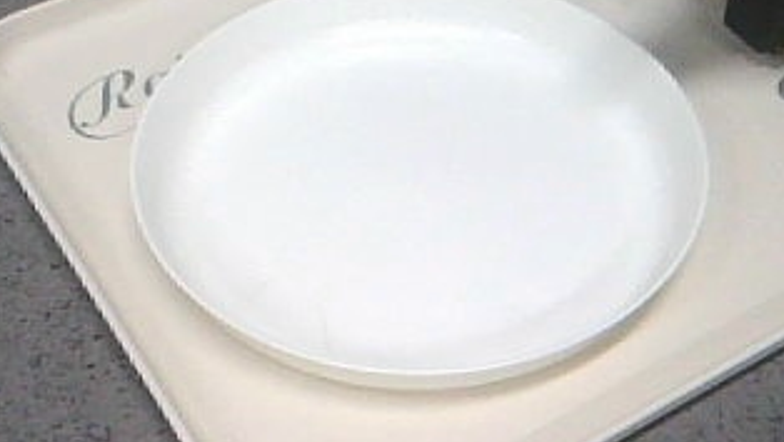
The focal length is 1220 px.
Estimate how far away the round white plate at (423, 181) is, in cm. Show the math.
Physical size ≈ 18.0 cm
Edges: (133, 181), (705, 181)
Apparent size = 705 - 133 = 572 px
Distance = focal length × physical size / apparent size = 1220 × 18.0 / 572 = 38.4 cm
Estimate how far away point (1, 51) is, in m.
0.450
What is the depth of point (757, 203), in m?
0.394
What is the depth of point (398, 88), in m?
0.434
